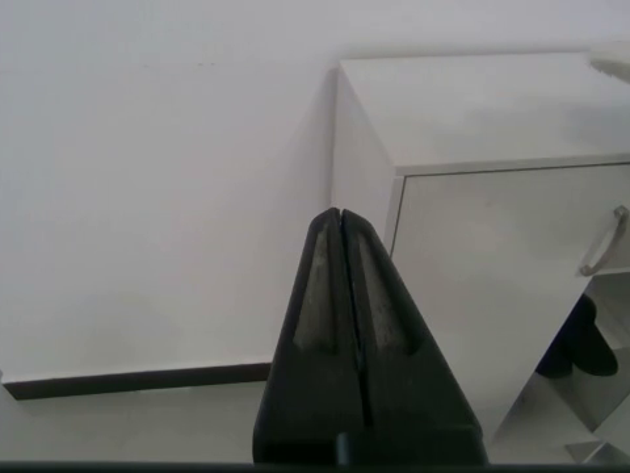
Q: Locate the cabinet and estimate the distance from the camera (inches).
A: (504, 118), 18.0in
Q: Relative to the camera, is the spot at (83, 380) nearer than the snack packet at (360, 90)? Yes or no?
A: snack packet not found
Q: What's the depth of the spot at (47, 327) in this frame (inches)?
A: 33.4
